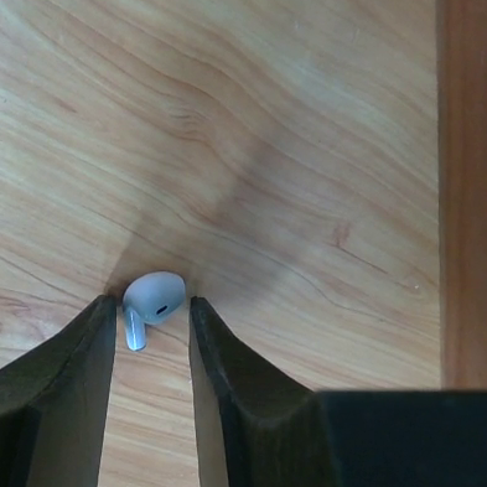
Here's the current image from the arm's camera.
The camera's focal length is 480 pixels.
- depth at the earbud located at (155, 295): 0.143 meters
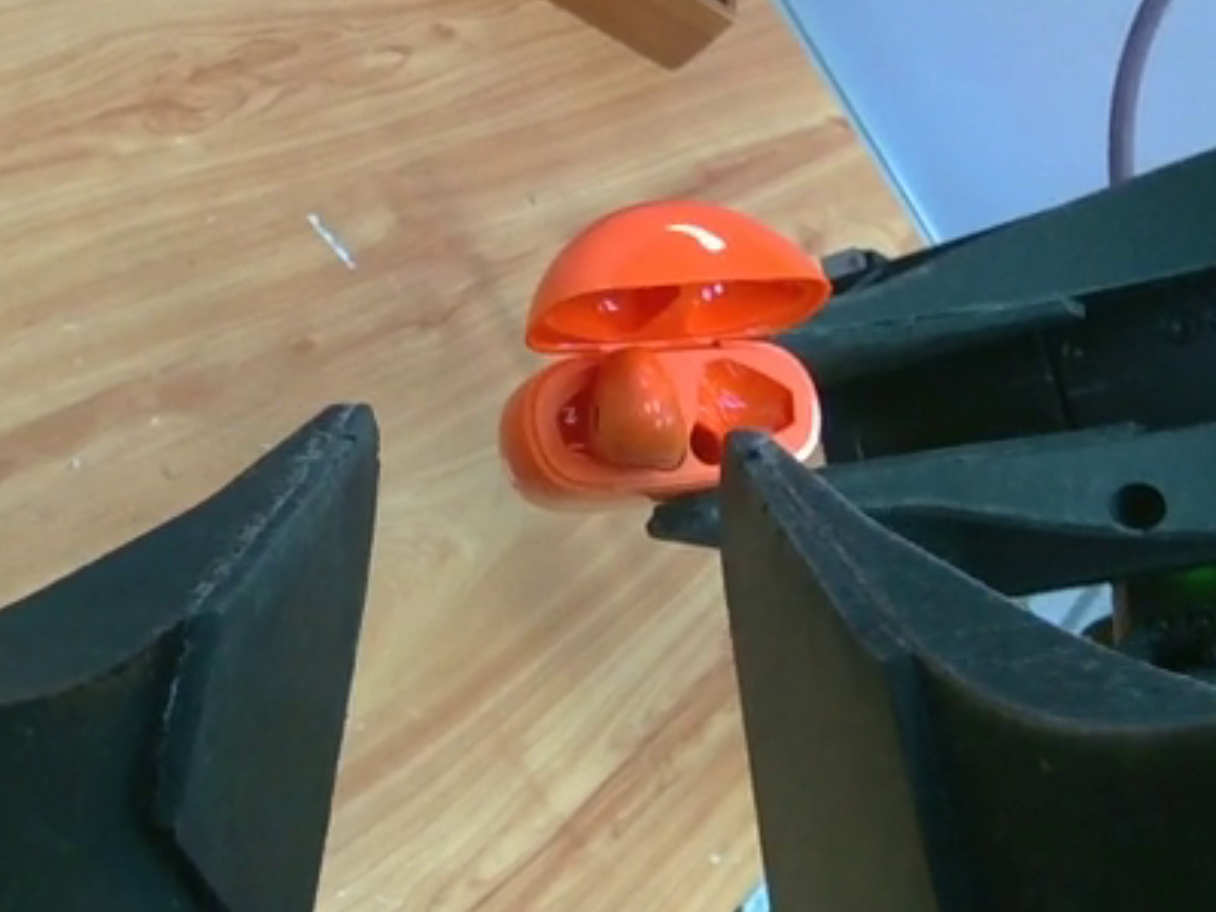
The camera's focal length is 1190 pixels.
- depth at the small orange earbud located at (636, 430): 0.166 meters
